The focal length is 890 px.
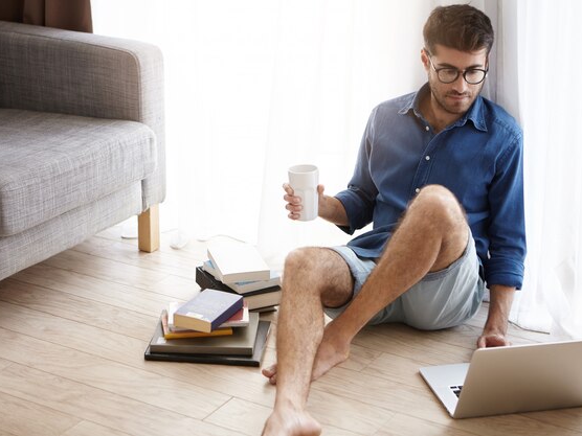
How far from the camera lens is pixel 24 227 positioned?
95.4 inches

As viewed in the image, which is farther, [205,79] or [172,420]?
[205,79]

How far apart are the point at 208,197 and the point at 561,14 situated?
1.42m

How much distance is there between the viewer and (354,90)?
114 inches

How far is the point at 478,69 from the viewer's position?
91.1 inches

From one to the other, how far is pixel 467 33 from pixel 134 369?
1222 millimetres

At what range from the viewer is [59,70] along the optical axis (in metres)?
2.98

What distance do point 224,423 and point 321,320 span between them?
335 mm

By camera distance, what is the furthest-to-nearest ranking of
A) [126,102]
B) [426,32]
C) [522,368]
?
[126,102] > [426,32] > [522,368]

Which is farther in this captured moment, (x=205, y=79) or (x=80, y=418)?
(x=205, y=79)

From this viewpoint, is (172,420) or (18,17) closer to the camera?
(172,420)

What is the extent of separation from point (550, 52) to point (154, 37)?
145 centimetres

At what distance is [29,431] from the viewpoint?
2.03m

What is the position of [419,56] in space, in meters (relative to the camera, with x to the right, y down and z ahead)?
(0.39, -0.49, 2.69)

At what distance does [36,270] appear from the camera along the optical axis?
293 centimetres

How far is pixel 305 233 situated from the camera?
3031mm

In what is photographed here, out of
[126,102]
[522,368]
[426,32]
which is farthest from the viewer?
[126,102]

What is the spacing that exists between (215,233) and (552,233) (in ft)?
4.14

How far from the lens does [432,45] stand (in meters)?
2.37

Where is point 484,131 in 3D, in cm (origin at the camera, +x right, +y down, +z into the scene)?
(52, -24, 241)

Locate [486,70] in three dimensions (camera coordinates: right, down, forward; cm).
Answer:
(51, -39, 234)

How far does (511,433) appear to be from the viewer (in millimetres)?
2051

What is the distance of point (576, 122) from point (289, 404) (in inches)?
46.9
